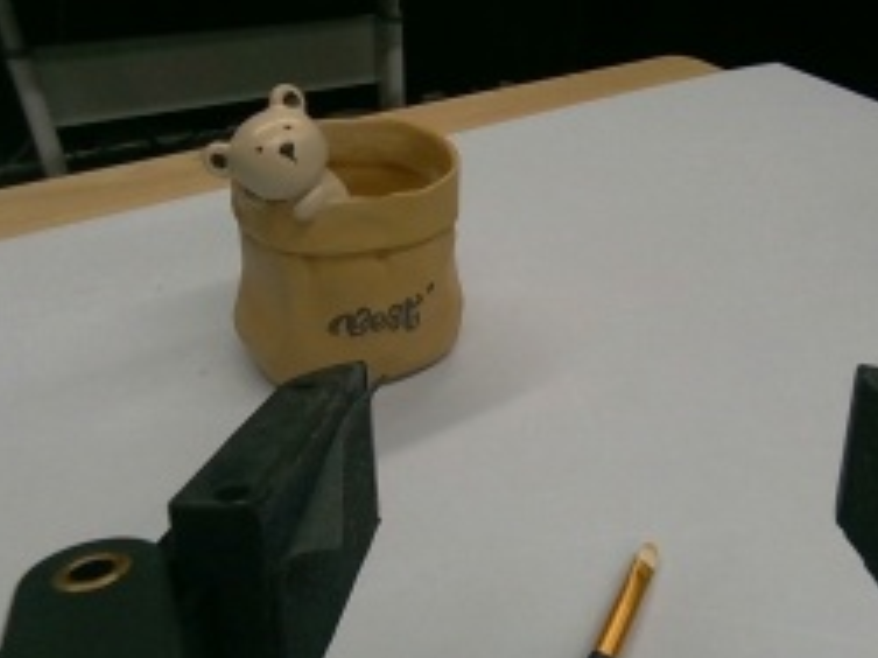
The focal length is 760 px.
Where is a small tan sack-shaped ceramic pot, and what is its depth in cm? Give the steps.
Location: (348, 292)
Edge pixels: (241, 236), (451, 231)
Size in pixels = √((451 - 241)² + (236 - 231)²) = 210 px
Actual size ≈ 6.9 cm
Distance = focal length × actual size / size in pixels = 760 × 6.9 / 210 = 25.0 cm
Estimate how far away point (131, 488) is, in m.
0.239
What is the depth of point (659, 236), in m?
0.396
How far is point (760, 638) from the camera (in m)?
0.217
